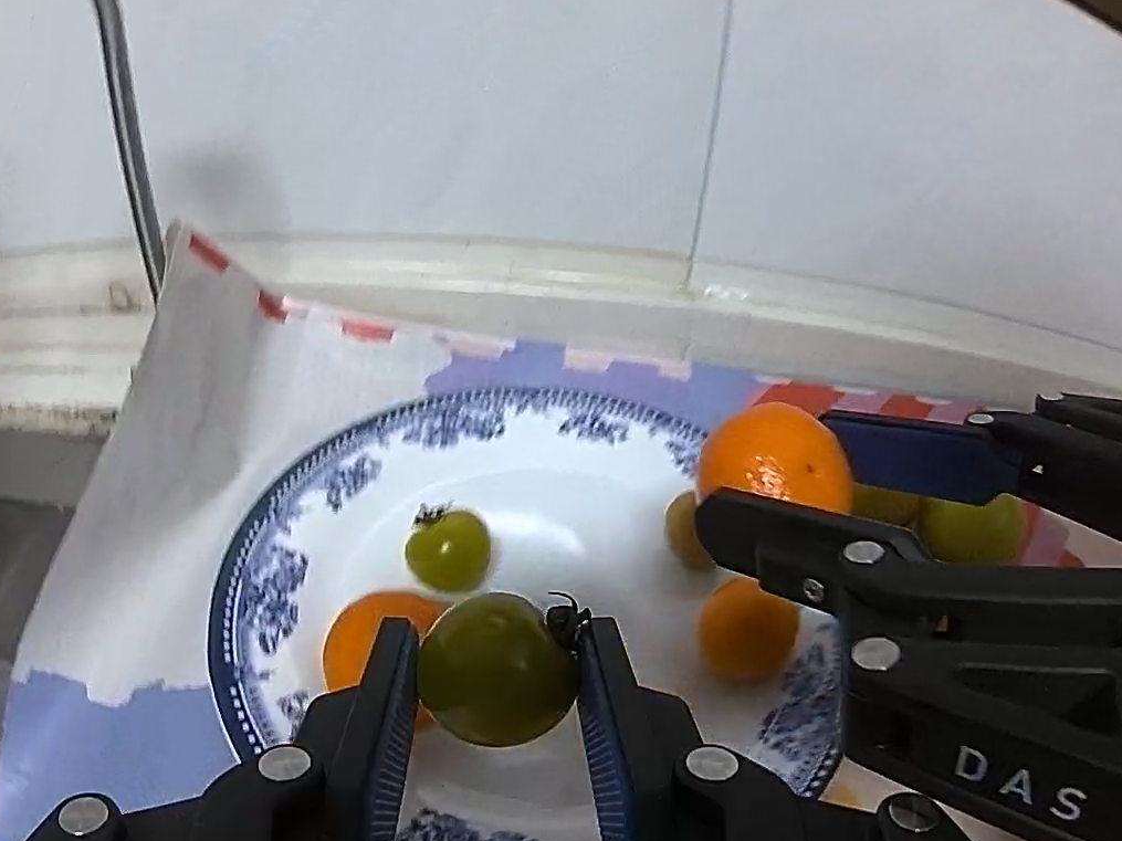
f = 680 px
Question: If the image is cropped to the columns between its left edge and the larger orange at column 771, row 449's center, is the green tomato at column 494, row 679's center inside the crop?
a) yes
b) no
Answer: a

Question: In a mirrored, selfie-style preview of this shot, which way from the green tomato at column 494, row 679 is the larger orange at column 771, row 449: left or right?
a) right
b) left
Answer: b

